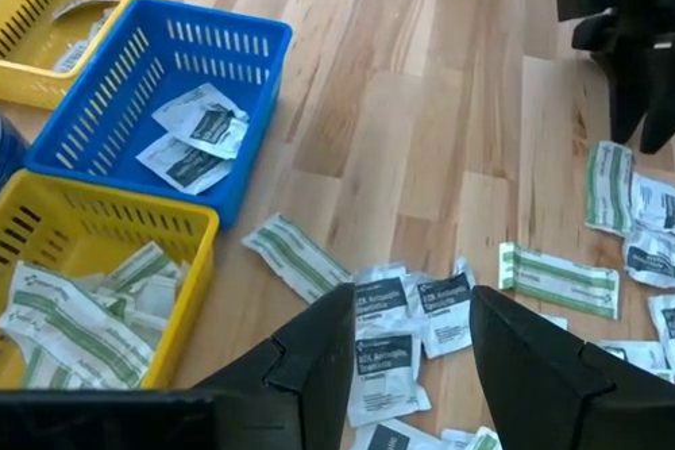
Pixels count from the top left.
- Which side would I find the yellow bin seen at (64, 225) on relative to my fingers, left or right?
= left
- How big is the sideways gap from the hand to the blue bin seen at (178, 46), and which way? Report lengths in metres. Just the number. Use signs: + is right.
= -0.163
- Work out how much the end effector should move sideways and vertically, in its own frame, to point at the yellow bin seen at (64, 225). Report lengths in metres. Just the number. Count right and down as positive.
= -0.202, 0.029
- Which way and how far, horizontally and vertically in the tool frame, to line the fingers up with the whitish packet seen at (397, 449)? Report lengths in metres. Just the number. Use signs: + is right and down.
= -0.001, 0.138
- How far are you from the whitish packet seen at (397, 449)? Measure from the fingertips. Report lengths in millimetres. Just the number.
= 164
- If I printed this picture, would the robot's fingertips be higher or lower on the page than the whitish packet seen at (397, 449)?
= higher
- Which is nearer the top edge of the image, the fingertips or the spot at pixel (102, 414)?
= the fingertips
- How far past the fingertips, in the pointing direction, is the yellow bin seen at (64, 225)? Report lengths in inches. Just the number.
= 5.9
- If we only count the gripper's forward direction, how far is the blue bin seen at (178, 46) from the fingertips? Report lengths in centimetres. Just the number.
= 25.8
